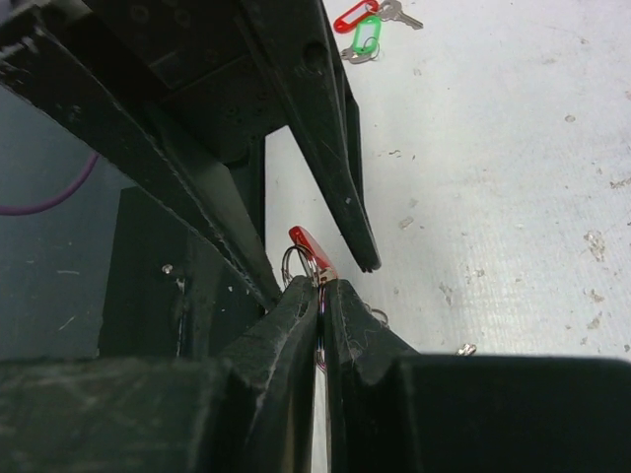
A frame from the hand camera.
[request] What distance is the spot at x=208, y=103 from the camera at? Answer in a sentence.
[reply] The depth of the spot at x=208, y=103 is 6.0 inches.
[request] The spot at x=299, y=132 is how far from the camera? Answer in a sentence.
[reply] The estimated depth of the spot at x=299, y=132 from the camera is 5.4 inches.
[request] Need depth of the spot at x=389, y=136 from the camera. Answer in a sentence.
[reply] The depth at the spot at x=389, y=136 is 13.5 inches.
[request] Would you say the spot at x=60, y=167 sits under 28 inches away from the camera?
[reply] Yes.
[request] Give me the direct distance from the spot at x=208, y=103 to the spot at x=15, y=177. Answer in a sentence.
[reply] Measured in 3D, the distance from the spot at x=208, y=103 to the spot at x=15, y=177 is 15.6 inches.
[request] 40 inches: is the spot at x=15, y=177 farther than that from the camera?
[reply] No.
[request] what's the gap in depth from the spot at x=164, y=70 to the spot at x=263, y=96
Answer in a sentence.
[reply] The distance from the camera to the spot at x=263, y=96 minus the distance to the spot at x=164, y=70 comes out to 0.8 inches.
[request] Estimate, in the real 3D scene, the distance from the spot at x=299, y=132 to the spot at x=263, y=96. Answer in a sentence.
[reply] Going straight from the spot at x=299, y=132 to the spot at x=263, y=96 covers 1.2 inches.
